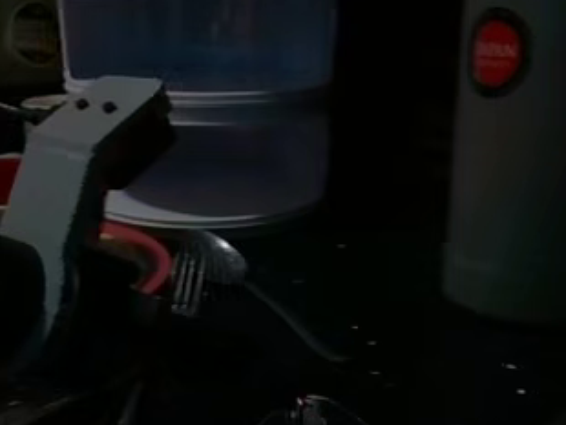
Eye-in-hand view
Is it false or true that the spoon near (227, 267) lies on the side of the red round label near (499, 48) opposite the right?
true

If the image's left-right axis were kept as is, which side of the red round label near (499, 48) would the spoon near (227, 267) be on: right or left?
left

